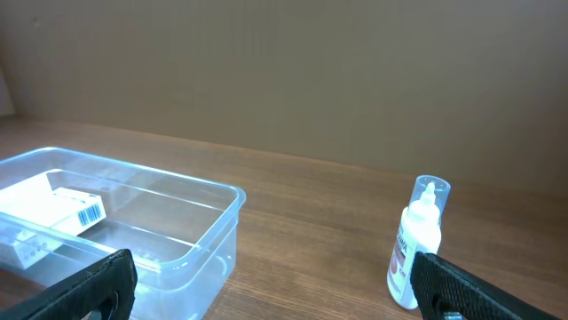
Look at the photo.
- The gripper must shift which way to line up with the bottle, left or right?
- It's right for the bottle.
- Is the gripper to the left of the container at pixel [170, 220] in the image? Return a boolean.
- False
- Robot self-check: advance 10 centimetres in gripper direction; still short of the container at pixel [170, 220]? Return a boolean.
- True
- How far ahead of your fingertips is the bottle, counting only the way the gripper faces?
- Roughly 14.1 centimetres.
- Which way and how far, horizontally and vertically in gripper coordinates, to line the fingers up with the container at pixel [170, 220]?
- You'd move 14.4 centimetres left and 15.5 centimetres down.
